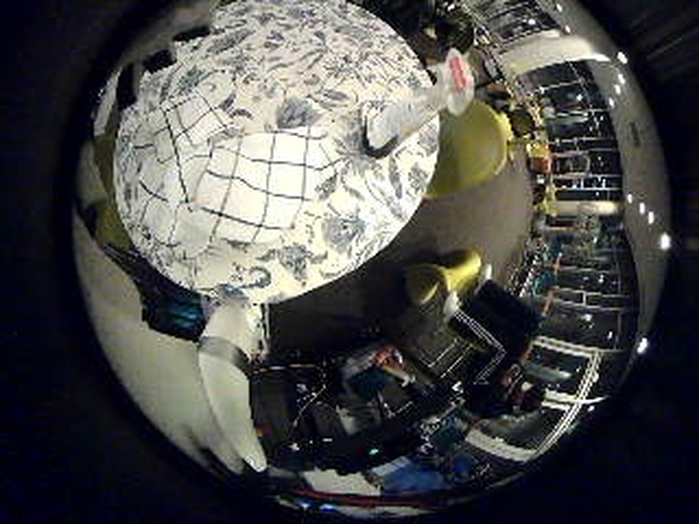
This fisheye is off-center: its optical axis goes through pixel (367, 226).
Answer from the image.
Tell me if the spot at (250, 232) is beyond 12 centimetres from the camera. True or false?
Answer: True
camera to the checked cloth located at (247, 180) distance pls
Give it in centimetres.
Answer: 19.2
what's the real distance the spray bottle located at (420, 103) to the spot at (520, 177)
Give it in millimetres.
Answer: 4324
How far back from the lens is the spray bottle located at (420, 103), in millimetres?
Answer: 190
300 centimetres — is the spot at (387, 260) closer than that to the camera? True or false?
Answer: True
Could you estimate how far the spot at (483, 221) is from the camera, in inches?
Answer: 80.3
